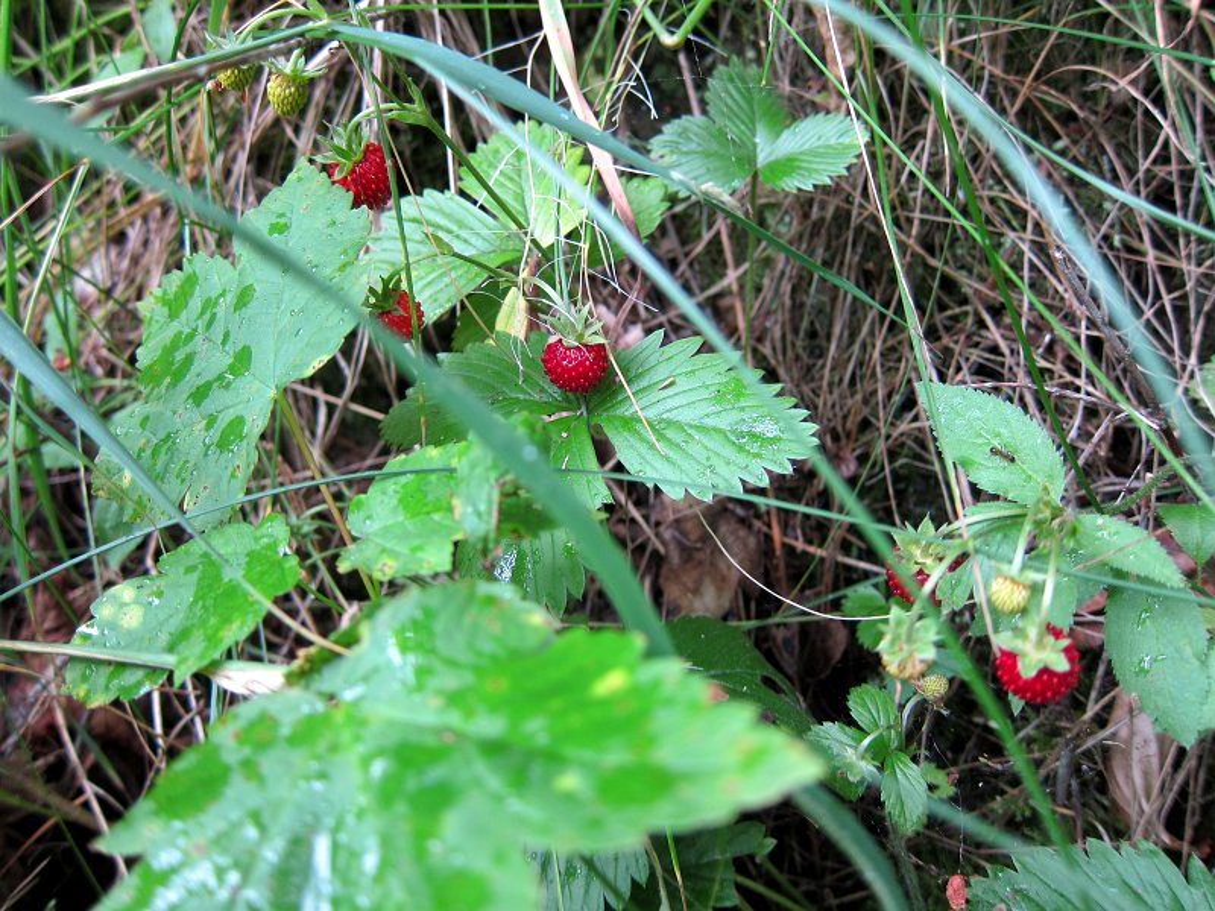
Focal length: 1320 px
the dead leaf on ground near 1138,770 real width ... 11mm
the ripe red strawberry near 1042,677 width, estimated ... 11mm
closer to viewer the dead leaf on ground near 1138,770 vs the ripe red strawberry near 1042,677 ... the ripe red strawberry
